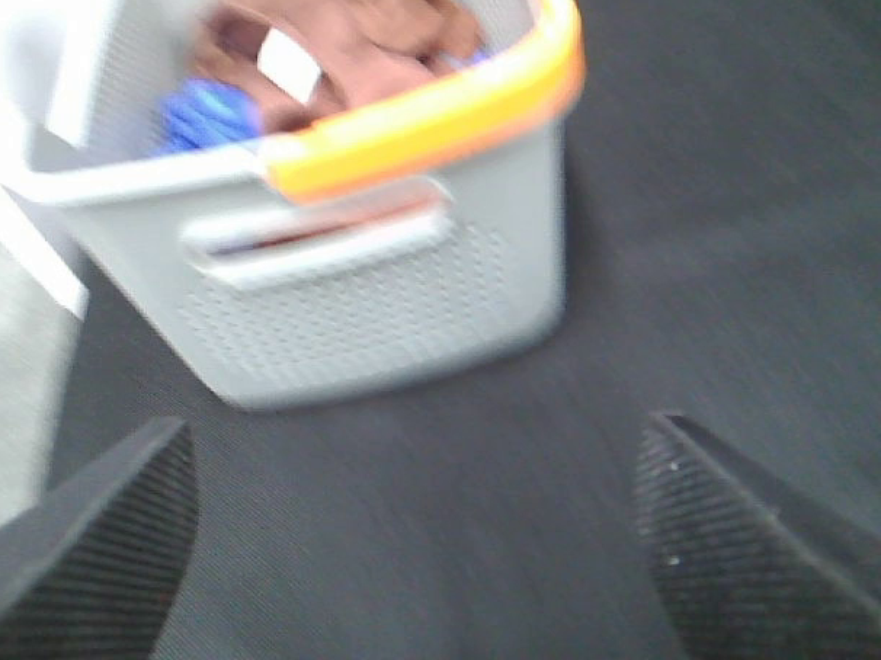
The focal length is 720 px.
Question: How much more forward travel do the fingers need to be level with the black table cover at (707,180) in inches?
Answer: ~15.1 inches

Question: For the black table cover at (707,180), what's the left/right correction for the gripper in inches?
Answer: 8.2 inches to the right

